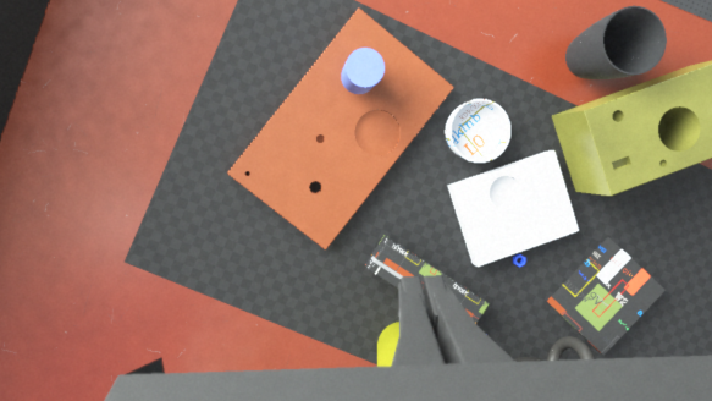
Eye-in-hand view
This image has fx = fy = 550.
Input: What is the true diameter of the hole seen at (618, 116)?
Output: 0.9 centimeters
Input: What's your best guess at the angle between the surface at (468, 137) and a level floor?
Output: 0 degrees
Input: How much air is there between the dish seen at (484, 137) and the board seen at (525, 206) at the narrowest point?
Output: 1.2 centimeters
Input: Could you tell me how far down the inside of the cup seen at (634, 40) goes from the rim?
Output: 6.8 centimeters
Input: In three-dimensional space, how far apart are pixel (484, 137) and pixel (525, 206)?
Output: 6.9 centimeters
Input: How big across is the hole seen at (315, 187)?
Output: 1.1 centimeters
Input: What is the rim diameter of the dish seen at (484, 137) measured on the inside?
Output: 5.0 centimeters
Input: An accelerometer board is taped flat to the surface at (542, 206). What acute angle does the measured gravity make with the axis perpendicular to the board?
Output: 0 degrees
